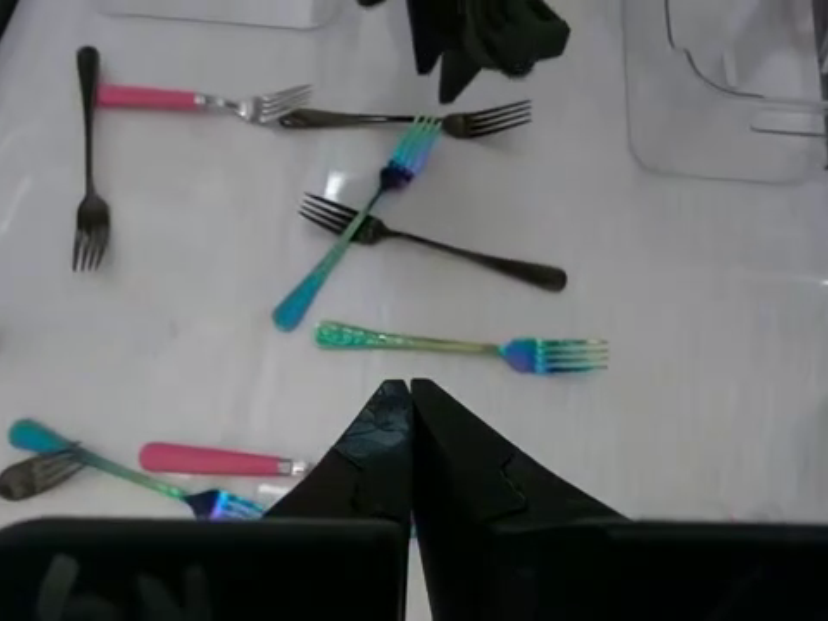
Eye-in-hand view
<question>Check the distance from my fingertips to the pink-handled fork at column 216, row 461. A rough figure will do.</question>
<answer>30 cm.</answer>
